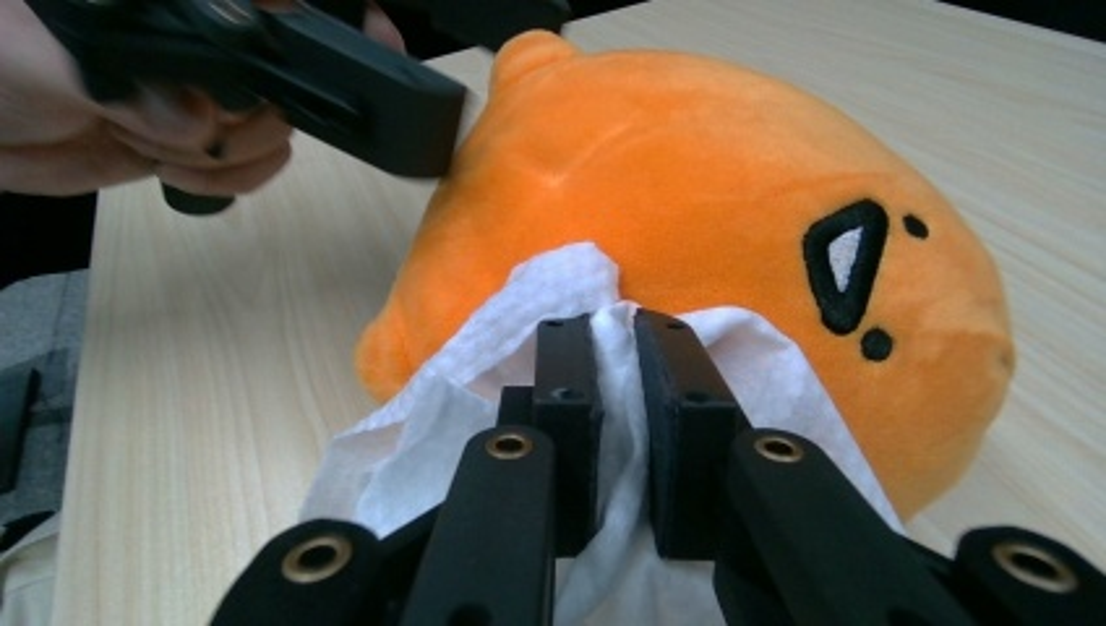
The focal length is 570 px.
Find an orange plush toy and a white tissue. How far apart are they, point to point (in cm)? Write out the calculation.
Orange plush toy: at (658, 155), depth ≈ 12.3 cm
White tissue: at (392, 489), depth ≈ 8.5 cm
Difference across the image ≈ 7.6 cm
Depth difference = 12.3 - 8.5 = 3.8 cm
Total distance = √(difference across the image² + depth difference²) = √(7.6² + 3.8²) = 8.5 cm
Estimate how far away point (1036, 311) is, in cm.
21.1
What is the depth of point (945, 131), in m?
0.31
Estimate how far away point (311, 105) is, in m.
0.11
